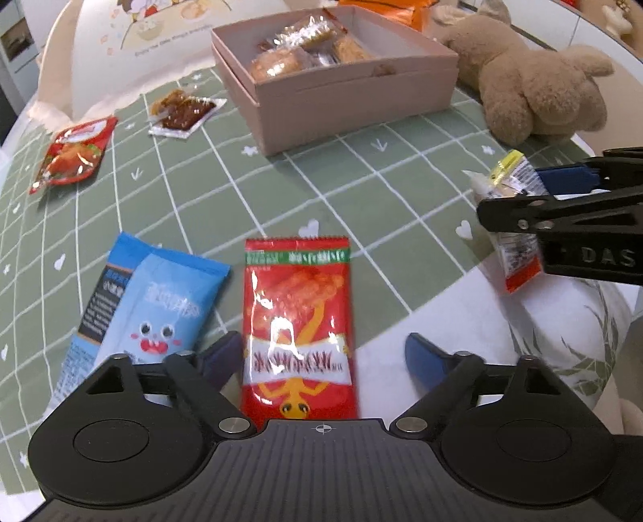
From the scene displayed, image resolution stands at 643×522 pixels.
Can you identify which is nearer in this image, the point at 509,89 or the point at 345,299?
the point at 345,299

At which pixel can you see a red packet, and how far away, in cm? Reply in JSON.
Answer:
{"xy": [299, 321], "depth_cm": 15.6}

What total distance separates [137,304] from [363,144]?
0.685 feet

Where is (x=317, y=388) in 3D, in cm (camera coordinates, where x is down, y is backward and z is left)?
(6.1, -14.0, 0.2)

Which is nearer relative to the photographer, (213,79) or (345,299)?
(345,299)

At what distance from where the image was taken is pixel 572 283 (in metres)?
0.17

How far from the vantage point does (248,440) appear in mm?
55

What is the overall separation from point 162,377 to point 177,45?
443 millimetres

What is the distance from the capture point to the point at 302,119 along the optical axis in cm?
21.4

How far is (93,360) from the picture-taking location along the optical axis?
134mm

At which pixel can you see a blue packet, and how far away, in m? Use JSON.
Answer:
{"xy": [152, 297], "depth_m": 0.157}

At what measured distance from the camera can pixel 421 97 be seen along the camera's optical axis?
0.799 feet

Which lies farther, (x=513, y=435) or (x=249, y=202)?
(x=249, y=202)

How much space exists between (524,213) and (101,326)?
23.6 centimetres

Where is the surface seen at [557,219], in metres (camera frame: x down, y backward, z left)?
(-0.018, -0.091, -0.093)

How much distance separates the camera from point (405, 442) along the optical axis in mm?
54

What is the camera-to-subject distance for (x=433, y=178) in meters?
0.22

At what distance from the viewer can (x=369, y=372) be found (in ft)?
0.50

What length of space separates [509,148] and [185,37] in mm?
441
